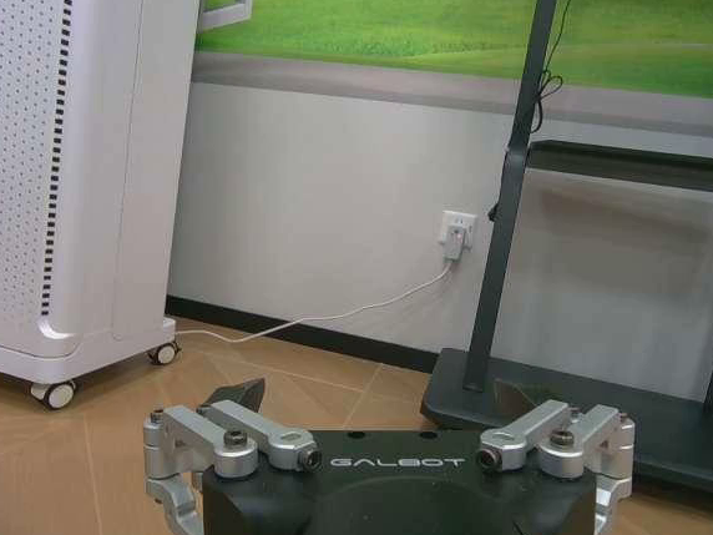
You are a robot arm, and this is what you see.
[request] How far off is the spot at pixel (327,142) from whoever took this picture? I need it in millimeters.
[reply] Roughly 1317 millimeters
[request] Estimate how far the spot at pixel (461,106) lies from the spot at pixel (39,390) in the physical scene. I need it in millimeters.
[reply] Roughly 1085 millimeters
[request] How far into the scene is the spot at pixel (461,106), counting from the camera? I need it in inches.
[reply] Roughly 48.4 inches
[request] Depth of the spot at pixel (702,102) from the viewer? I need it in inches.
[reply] Roughly 43.8 inches
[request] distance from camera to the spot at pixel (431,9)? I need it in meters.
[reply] Roughly 1.226 meters
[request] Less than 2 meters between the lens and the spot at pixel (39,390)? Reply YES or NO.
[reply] YES
